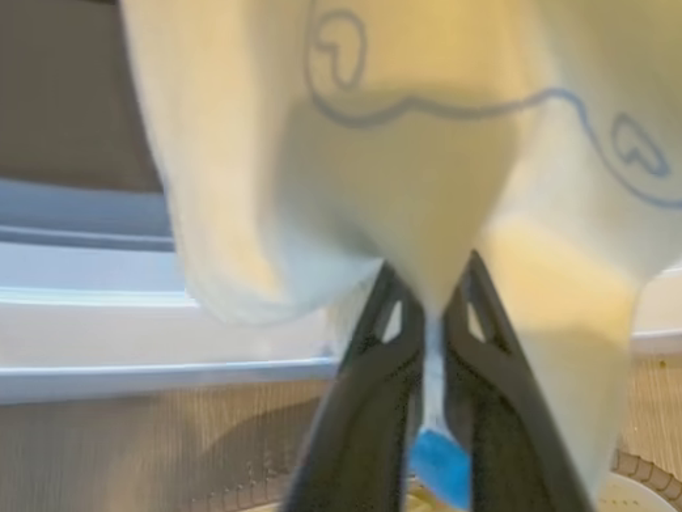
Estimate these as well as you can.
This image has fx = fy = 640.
How far does the camera sit from the spot at pixel <147, 511>? I'd say 47.3 cm.
Depth of the spot at pixel <676, 427> from the viewer? 43.4 cm from the camera.
What depth would a depth sensor at the camera report for the spot at pixel <72, 411>? Somewhere near 49.6 cm.
Quick one: depth of the spot at pixel <70, 494>? I'd estimate 48.3 cm.
How far does the spot at pixel <72, 411> sit from the spot at pixel <676, 427>? Around 42.1 cm, point to point.
